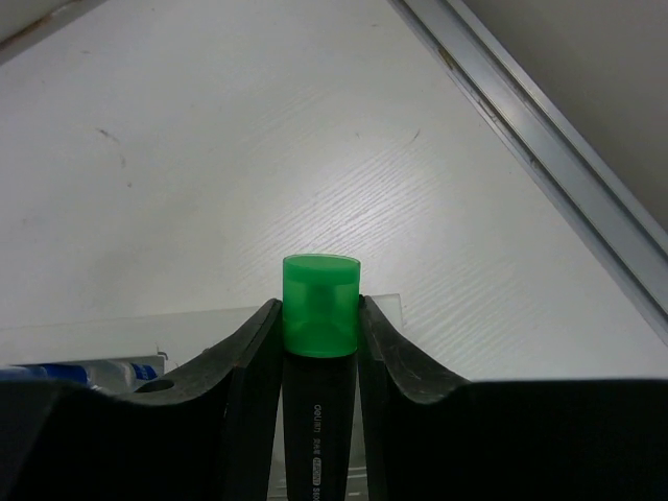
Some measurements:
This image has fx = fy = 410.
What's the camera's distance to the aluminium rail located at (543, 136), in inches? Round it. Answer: 12 inches.
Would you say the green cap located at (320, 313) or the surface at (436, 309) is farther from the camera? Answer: The surface at (436, 309).
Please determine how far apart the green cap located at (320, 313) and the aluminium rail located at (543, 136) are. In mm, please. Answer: 267 millimetres.
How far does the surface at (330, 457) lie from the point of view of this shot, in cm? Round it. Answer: 15 centimetres.
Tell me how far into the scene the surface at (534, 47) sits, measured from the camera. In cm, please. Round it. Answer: 33 centimetres.
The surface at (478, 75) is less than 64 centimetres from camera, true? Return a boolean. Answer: True
